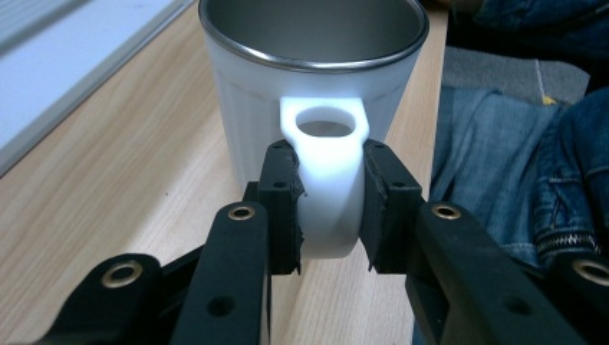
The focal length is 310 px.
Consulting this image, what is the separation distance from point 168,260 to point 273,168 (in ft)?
0.363

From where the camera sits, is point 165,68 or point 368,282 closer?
point 368,282

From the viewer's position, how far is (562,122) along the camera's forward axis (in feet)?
0.895

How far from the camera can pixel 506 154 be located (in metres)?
0.285

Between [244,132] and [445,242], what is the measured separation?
0.314 ft

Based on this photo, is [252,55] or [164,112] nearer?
[252,55]

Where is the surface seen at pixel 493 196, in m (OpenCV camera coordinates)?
(0.168, 0.021, 0.275)

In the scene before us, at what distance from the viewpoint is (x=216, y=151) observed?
20.9cm

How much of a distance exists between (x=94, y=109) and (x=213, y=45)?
17.1cm

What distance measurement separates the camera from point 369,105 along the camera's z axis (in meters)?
0.115

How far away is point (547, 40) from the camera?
325 mm

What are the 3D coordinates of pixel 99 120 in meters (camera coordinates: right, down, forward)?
(-0.146, -0.038, 0.220)

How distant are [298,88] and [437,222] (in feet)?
0.198

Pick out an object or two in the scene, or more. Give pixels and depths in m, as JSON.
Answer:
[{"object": "metal mug", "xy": [312, 79], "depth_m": 0.101}]

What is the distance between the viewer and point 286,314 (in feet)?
0.499

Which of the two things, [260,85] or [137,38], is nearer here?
[260,85]

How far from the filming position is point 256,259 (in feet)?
0.199

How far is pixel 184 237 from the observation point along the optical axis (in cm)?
17.2
